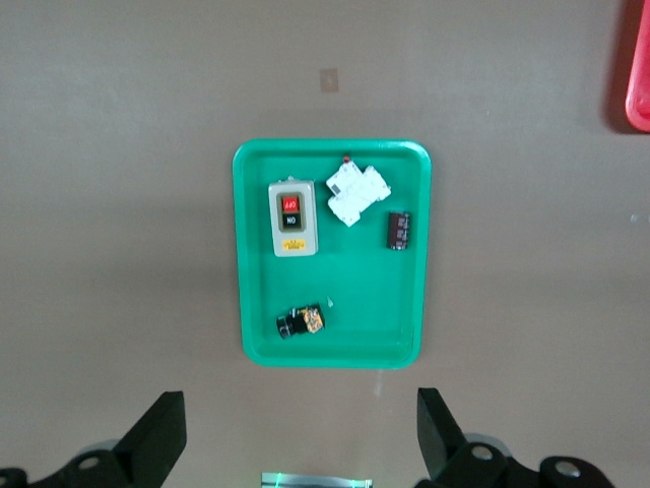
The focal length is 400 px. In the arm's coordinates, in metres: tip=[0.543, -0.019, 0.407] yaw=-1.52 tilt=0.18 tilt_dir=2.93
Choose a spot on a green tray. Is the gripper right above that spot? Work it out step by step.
Green tray: at (373, 284)
Going straight down, the gripper lands at: (334, 215)
Error right in the picture ≈ 0.056 m
Error up in the picture ≈ -0.104 m
Picture right, in the arm's axes = (cos(yaw), sin(yaw)) = (cos(-1.52), sin(-1.52)) = (0.051, -0.999)
Picture up, in the arm's axes = (-sin(yaw), cos(yaw)) = (0.999, 0.051)
Move = error right · picture right + error up · picture up = 0.056 · (0.051, -0.999) + (-0.104) · (0.999, 0.051) = (-0.101, -0.061) m
Target = tip + move = (0.543, -0.019) + (-0.101, -0.061) = (0.442, -0.080) m
Distance to move = √((-0.101)² + (-0.061)²) = 0.118 m
Lined up (within 0.02 m)? 0.118 ≥ 0.02, so no
